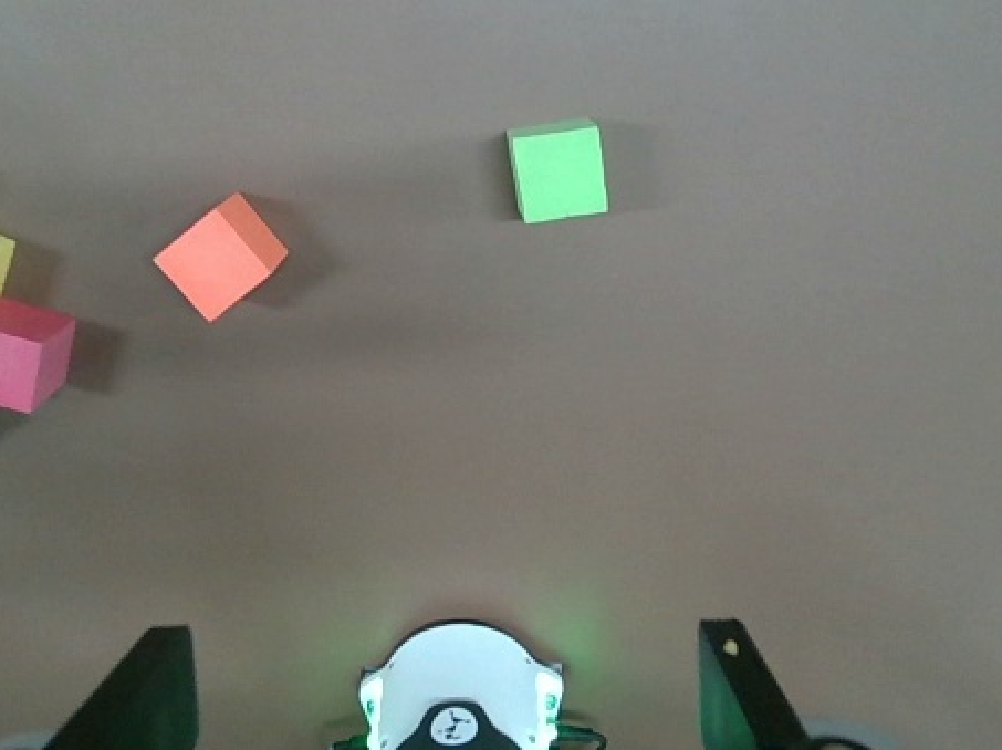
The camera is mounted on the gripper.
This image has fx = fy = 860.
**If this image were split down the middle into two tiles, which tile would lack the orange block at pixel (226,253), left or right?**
right

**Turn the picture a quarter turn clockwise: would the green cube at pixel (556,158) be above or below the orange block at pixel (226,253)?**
below

